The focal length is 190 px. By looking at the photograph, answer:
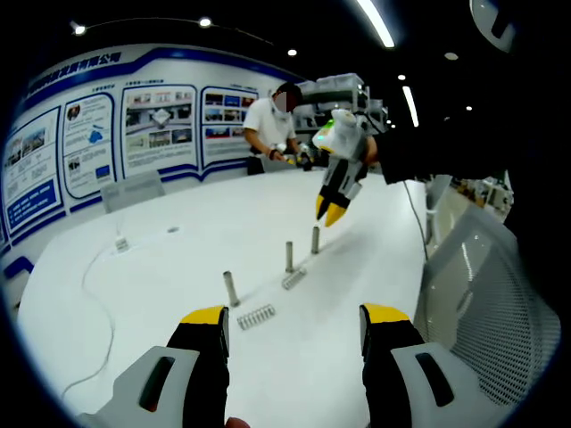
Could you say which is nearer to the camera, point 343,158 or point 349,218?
point 343,158

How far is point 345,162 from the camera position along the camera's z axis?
325mm

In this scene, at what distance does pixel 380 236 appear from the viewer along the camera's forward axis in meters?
0.45

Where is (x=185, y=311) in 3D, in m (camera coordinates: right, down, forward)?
(-0.157, 0.138, 0.224)

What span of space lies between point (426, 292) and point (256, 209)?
55.9cm

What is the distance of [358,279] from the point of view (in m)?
0.30

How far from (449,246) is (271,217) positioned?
1.595 feet

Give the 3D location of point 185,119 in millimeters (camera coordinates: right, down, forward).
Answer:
(-1252, -1169, 1761)

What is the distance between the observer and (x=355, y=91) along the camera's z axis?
185.4 centimetres

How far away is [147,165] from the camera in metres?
1.58

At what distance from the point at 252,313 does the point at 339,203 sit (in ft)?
0.74

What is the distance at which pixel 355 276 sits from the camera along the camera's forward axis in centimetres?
31.0

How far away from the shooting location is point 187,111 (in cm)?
174.3

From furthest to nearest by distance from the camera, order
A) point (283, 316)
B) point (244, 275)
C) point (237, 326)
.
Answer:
point (244, 275), point (283, 316), point (237, 326)

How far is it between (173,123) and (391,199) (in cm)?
224.3

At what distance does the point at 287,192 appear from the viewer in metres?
0.89

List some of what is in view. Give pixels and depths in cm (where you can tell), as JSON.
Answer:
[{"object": "mesh chair", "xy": [500, 304]}, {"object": "person", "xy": [272, 125], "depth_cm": 143.3}]

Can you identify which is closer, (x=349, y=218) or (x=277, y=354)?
(x=277, y=354)
